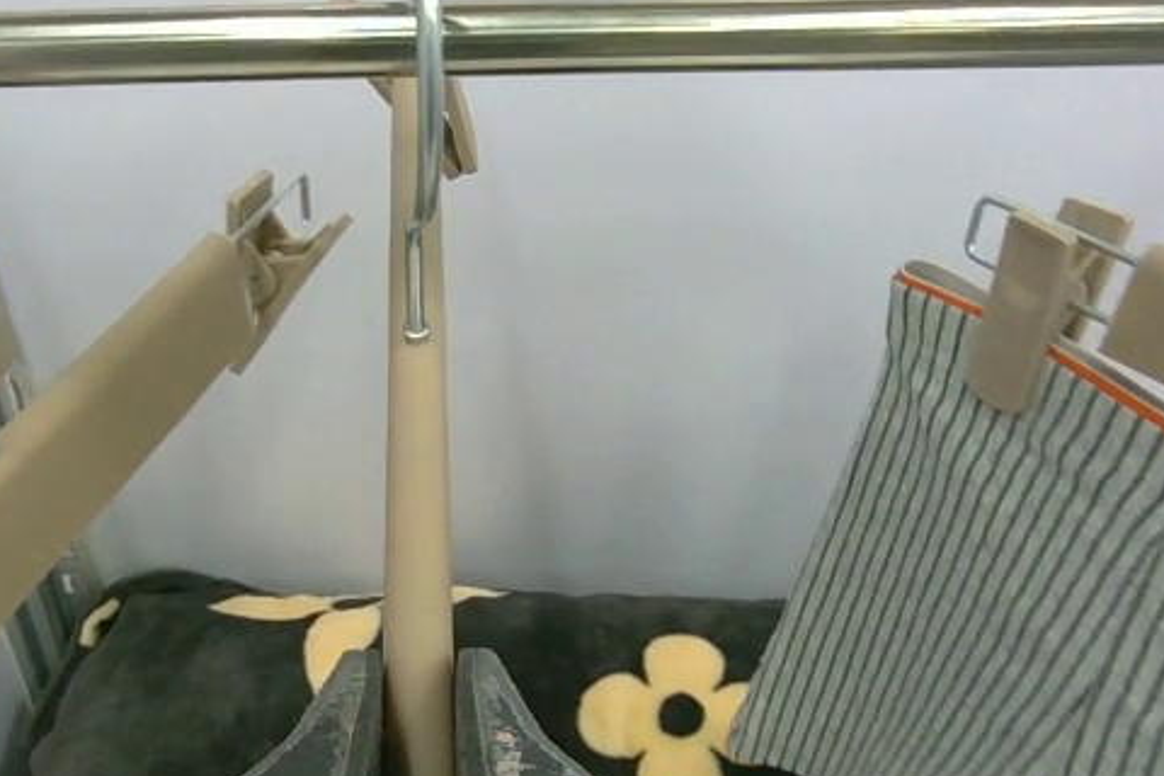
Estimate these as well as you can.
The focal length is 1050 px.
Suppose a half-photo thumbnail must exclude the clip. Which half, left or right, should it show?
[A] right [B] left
[B]
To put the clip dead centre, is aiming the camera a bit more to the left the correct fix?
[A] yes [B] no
[B]
